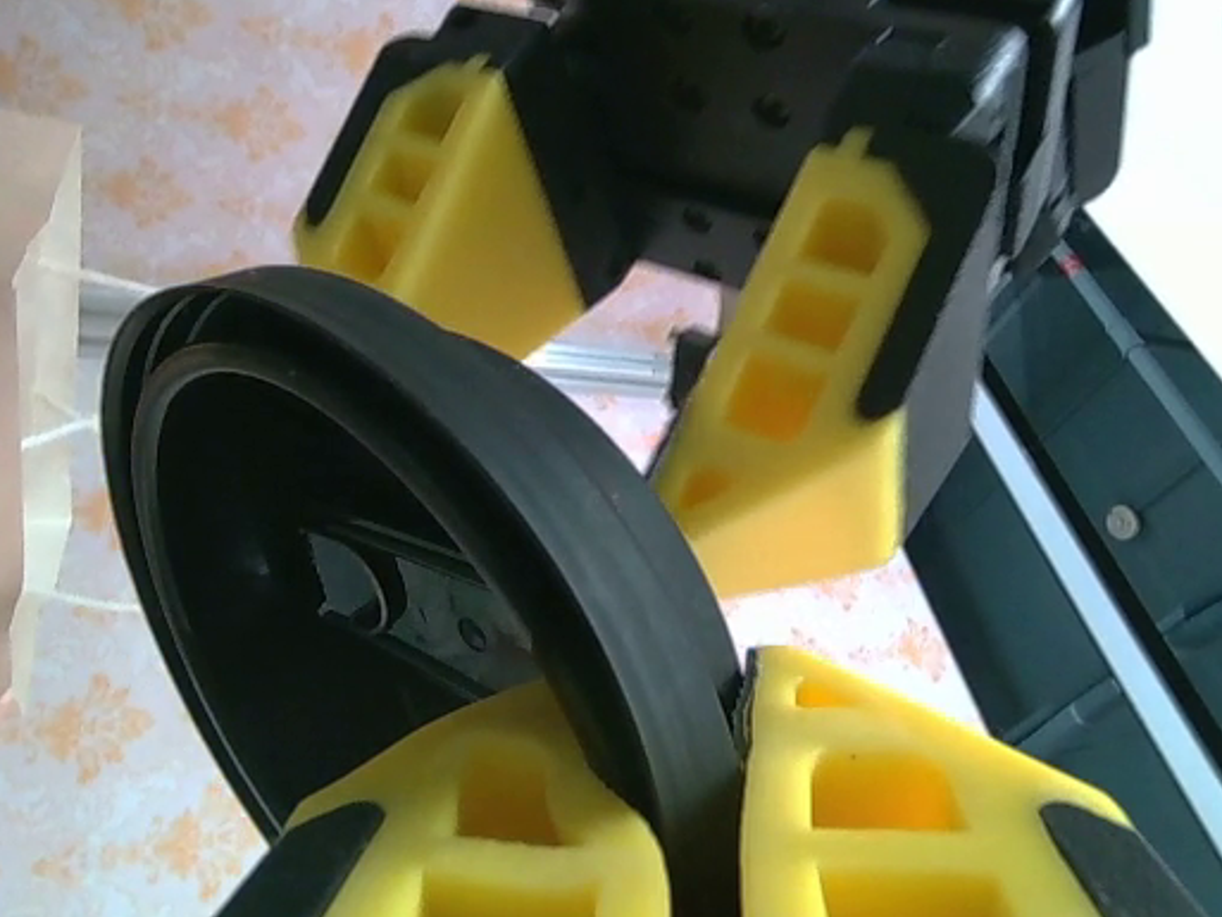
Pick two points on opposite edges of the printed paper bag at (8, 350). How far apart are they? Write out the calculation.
Actual span ~ 21.2 cm
Opposite edges: (8, 113), (8, 689)
Span in the image = 689 - 113 = 576 px
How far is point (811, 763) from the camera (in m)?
0.069
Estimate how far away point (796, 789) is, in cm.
6.6
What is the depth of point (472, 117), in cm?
14.1
